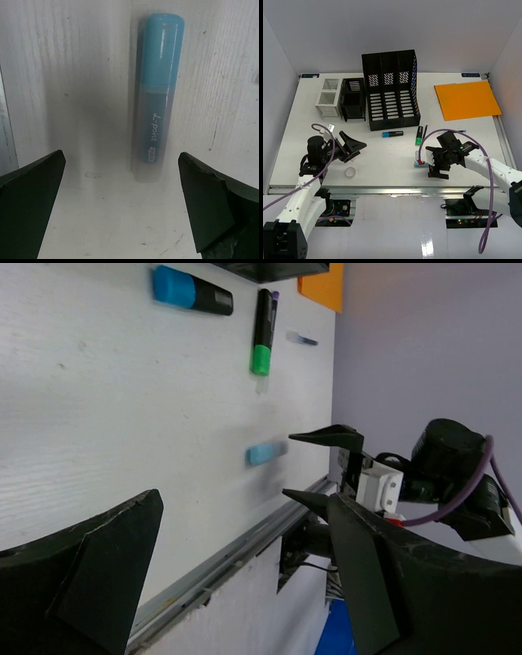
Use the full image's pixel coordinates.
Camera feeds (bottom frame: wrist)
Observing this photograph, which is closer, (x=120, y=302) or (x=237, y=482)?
(x=120, y=302)

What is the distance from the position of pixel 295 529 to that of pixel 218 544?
0.252 metres

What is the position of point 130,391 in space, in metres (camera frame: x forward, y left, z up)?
(0.236, 0.092, 0.052)

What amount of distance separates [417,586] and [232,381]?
0.323 m

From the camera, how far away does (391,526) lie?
0.100 m

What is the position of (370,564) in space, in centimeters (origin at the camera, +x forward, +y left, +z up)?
(9.4, -3.4, -3.0)

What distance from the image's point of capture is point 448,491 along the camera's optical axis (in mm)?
407

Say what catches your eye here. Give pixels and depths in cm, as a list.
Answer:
- highlighter (268,453): 44.2 cm

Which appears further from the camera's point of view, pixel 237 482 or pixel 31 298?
pixel 237 482

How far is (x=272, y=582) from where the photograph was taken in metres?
0.525

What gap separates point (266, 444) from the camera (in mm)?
455

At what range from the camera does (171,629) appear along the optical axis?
30.1 centimetres

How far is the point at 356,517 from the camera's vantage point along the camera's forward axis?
4.21 inches

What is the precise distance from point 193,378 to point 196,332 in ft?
0.140

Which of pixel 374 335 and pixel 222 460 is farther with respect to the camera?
pixel 374 335

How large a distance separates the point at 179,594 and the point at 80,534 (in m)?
0.264

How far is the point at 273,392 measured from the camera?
465 millimetres

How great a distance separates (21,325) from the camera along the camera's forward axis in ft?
0.552
